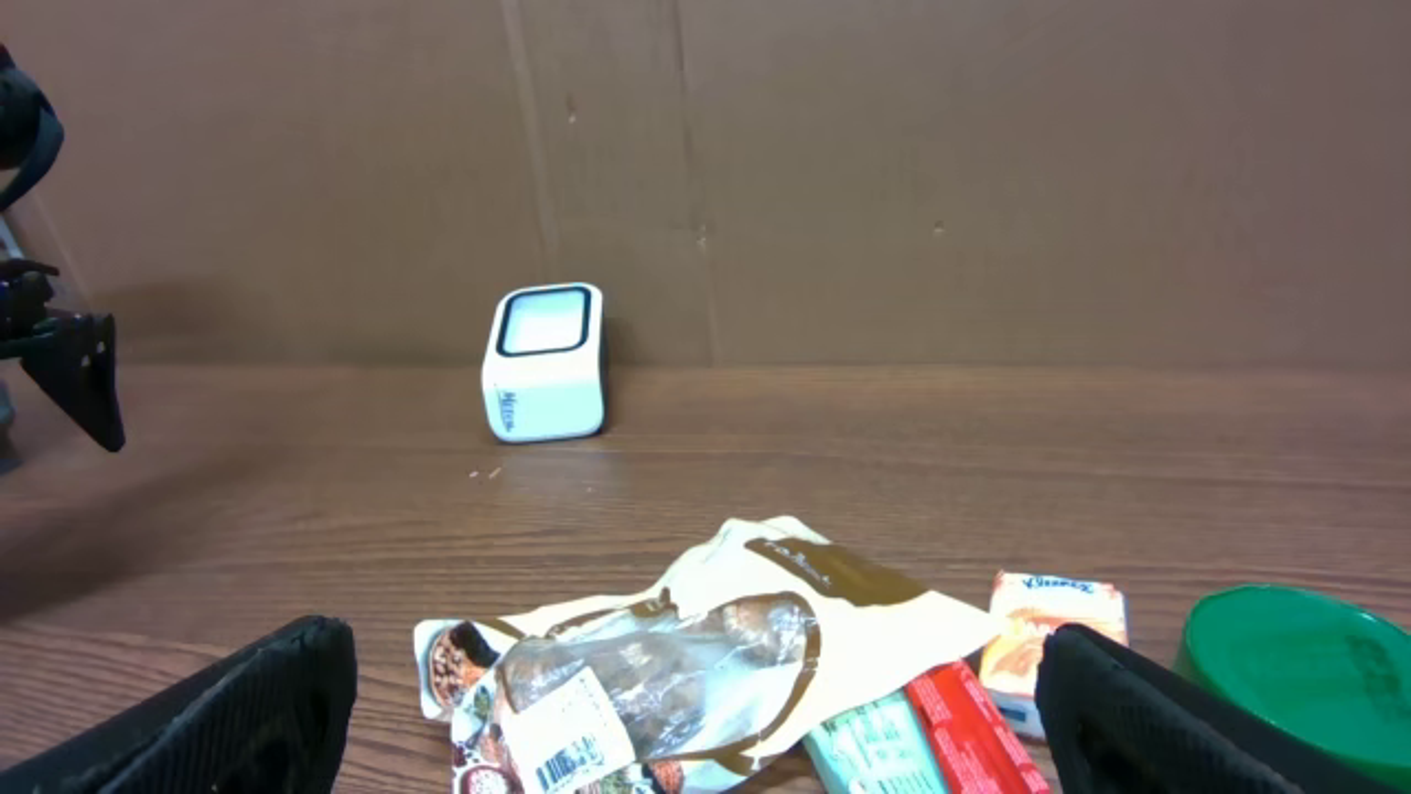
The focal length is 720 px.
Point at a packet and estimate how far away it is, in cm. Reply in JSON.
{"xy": [640, 693], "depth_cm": 27.7}
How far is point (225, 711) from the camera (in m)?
0.071
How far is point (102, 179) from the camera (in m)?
0.741
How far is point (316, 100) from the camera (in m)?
0.644
